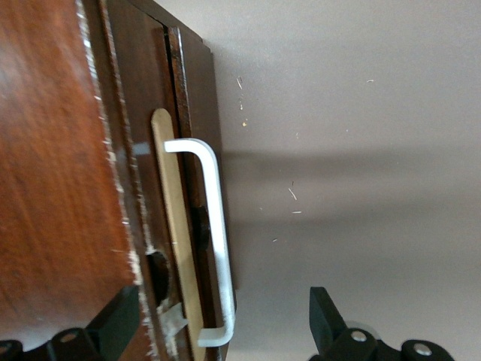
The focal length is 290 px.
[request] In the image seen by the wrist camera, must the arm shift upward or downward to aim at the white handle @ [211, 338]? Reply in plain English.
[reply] For the fingers to point right at the white handle @ [211, 338], the wrist-cam view says move down.
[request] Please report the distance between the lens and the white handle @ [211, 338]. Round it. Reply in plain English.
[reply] The white handle @ [211, 338] is at a depth of 22 cm.
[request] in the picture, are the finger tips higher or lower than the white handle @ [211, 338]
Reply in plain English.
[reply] The finger tips are higher in the picture.
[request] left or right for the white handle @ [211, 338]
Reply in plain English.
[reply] To center on the white handle @ [211, 338], the arm must translate left.
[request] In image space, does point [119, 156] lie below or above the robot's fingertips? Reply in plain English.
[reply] Point [119, 156] appears above the robot's fingertips in the photo.
